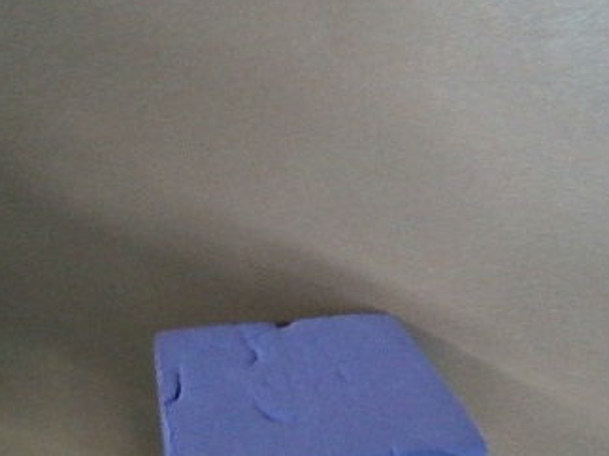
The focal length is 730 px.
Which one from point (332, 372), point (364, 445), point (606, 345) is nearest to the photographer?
point (364, 445)

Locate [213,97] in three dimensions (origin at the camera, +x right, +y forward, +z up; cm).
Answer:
(-2.1, 17.2, 3.1)

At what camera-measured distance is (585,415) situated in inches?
7.70

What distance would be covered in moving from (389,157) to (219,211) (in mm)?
44

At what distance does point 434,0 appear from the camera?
161 mm

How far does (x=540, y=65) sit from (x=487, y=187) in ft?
0.10

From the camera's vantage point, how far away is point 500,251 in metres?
0.18

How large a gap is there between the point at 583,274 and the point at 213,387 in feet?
0.31

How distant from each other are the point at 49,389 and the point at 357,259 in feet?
0.31

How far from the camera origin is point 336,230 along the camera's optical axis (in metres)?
0.18

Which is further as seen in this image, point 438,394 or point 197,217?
point 197,217

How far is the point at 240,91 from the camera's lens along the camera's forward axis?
17.1cm

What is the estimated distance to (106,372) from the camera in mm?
200

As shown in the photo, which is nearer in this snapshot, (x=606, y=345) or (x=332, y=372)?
(x=332, y=372)

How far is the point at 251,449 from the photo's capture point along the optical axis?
0.14 meters

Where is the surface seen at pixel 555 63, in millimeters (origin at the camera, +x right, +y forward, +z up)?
(57, 164, 37)

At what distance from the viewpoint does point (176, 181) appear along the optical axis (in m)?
0.18

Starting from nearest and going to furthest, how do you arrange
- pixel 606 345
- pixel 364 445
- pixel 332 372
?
pixel 364 445 → pixel 332 372 → pixel 606 345

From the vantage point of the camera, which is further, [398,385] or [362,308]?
[362,308]

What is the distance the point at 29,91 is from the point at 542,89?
12.1 cm

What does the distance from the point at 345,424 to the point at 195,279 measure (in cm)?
6.2

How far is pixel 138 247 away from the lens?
18.7 cm

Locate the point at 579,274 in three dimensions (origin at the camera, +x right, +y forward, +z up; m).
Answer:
(0.069, 0.182, -0.011)
